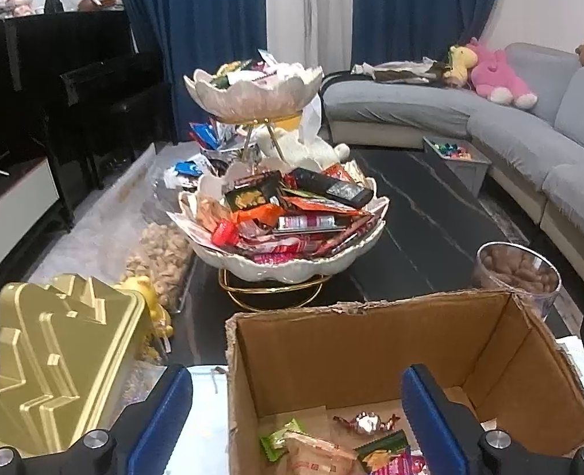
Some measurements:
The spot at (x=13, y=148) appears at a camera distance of 124.8 cm.
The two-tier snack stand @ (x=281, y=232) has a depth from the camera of 40.7 cm.
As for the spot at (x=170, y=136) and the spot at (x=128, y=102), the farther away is the spot at (x=170, y=136).
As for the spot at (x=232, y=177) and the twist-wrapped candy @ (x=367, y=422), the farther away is the spot at (x=232, y=177).
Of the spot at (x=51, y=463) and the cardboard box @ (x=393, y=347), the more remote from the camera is the cardboard box @ (x=393, y=347).
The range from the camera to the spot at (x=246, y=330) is 23.9 cm.
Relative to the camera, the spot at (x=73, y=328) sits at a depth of 23.9 cm.
